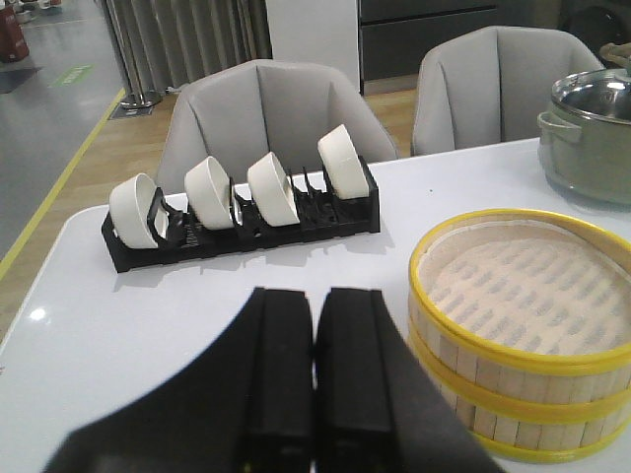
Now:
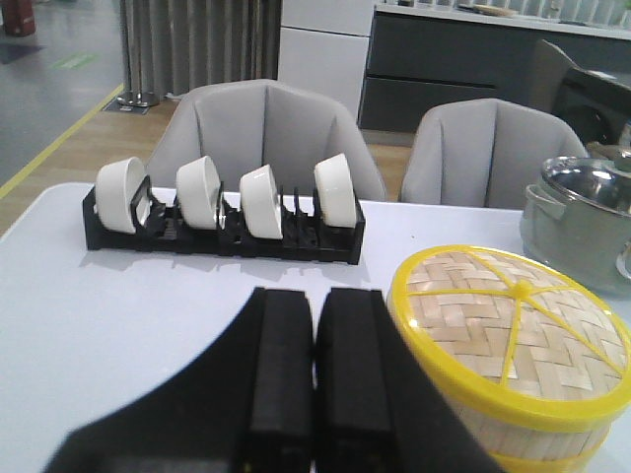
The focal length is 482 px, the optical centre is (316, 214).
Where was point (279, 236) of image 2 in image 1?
[296, 220]
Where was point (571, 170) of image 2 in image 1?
[583, 87]
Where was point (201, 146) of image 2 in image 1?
[205, 142]
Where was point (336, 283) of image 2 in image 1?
[361, 255]
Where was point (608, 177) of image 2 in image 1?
[622, 87]
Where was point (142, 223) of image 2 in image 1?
[163, 235]
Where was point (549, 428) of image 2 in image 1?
[590, 373]
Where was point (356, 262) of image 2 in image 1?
[378, 230]
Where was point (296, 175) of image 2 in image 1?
[304, 151]
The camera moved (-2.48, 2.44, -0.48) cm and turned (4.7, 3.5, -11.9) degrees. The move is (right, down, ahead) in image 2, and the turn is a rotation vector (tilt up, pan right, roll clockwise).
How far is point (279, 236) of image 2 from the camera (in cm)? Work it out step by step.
Match in image 1: (296, 220)
Lens distortion: small
Without the rotation = (296, 220) rotated by (-4.7, -3.5, 11.9) degrees = (262, 252)
Disparity in x = 262 - 279 = -17 px
Pixels from centre = 262 - 316 = -54 px
Depth = (focal length * move right - pixels from centre * move ahead) / disparity = (482 * (-2.48) - (-54) * (-0.48)) / (-17) = (-1195.36 - 25.92) / (-17) = -1221.28 / (-17) = 71.8 cm
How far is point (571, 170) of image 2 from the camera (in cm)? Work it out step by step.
Match in image 1: (583, 87)
Lens distortion: small
Without the rotation = (583, 87) rotated by (-4.7, -3.5, 11.9) degrees = (558, 183)
Disparity in x = 558 - 571 = -13 px
Pixels from centre = 558 - 316 = 242 px
Depth = (focal length * move right - pixels from centre * move ahead) / disparity = (482 * (-2.48) - 242 * (-0.48)) / (-13) = (-1195.36 - (-116.16)) / (-13) = -1079.2 / (-13) = 83.0 cm
